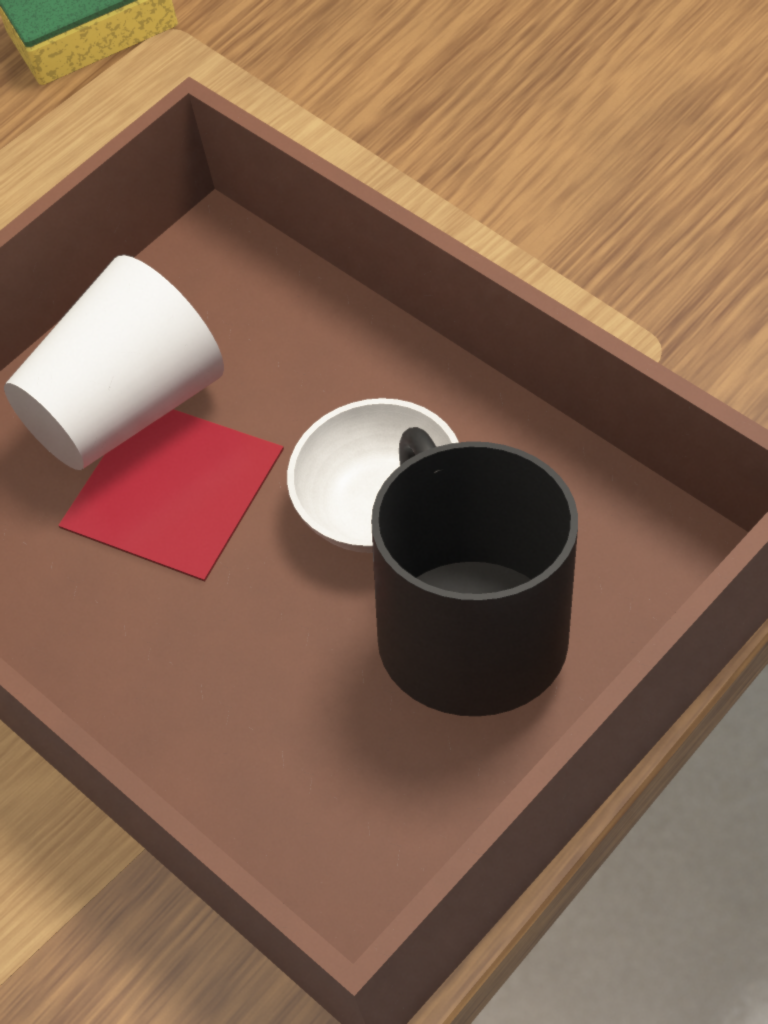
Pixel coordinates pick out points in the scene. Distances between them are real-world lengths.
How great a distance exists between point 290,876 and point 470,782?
3.45 inches

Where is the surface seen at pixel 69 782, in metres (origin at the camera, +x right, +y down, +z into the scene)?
(-0.141, 0.121, 0.832)

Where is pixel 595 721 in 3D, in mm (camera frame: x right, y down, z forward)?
(84, 83, 736)

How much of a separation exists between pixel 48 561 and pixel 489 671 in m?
0.244

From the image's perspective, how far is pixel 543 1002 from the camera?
62.45 inches

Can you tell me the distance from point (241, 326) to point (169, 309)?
86 millimetres

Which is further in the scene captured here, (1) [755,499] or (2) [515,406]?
(2) [515,406]

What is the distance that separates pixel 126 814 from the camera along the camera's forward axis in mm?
777

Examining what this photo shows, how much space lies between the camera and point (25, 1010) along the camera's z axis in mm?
776

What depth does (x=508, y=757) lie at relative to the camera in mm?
810

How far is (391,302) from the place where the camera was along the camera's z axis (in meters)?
0.958

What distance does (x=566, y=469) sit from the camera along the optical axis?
890 mm

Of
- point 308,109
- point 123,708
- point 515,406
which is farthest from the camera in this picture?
point 308,109

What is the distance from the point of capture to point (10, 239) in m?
0.915

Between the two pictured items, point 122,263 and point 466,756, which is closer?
point 466,756

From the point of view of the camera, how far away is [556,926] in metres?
1.622

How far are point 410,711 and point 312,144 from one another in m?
0.361

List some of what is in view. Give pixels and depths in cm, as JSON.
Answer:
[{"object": "mug", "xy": [473, 547], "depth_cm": 83.8}]
